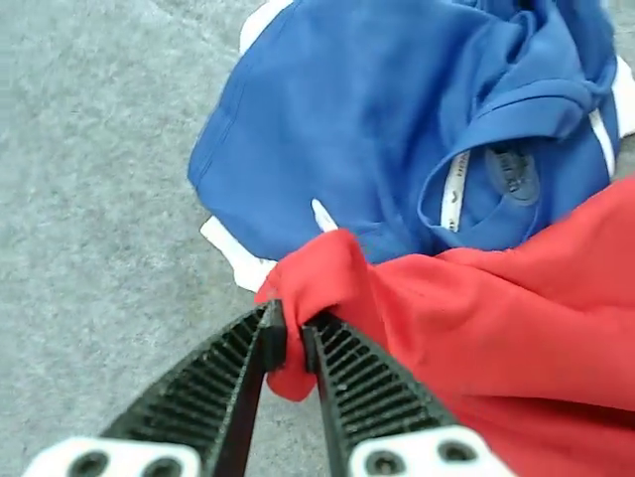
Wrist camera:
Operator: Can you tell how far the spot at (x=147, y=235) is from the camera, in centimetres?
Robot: 25.7 centimetres, roughly.
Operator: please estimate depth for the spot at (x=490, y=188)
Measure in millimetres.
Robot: Depth: 207 millimetres.
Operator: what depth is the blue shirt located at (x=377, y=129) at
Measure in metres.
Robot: Roughly 0.198 metres.
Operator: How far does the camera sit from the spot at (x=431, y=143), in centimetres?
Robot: Close to 21.1 centimetres.
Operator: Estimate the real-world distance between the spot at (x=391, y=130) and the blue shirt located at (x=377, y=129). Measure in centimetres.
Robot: Estimated: 0.7 centimetres.
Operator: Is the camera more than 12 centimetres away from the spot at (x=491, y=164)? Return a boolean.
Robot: True
